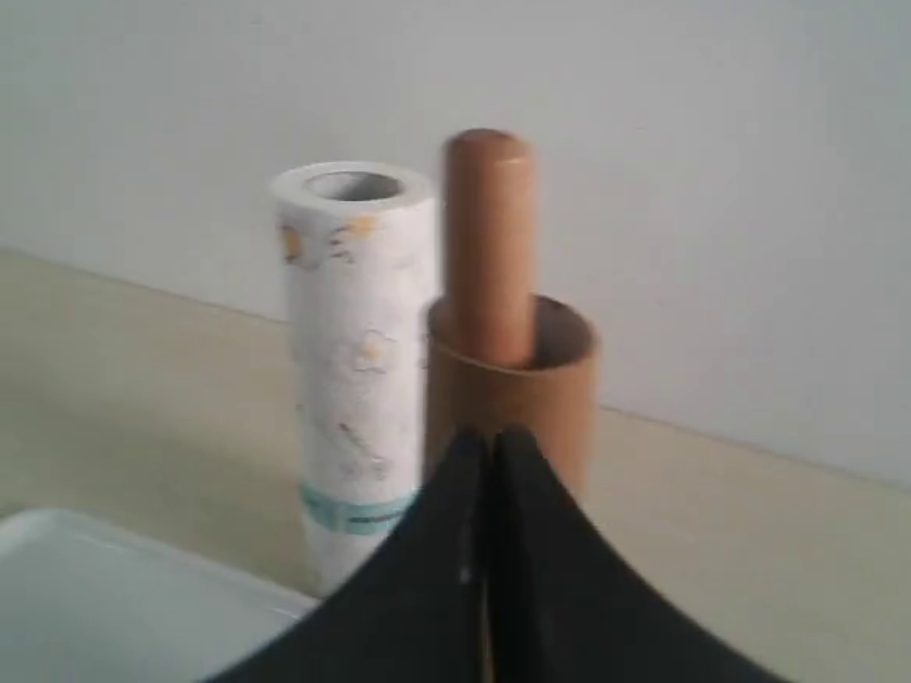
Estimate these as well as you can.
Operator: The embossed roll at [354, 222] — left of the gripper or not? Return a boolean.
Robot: True
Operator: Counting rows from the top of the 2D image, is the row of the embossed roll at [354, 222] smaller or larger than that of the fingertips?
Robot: Smaller
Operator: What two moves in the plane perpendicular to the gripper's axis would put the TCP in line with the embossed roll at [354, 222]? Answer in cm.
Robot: Left: 6.1 cm; down: 2.7 cm
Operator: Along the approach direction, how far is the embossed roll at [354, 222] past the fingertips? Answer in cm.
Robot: About 23.5 cm
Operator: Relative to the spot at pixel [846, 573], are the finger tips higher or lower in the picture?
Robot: Higher
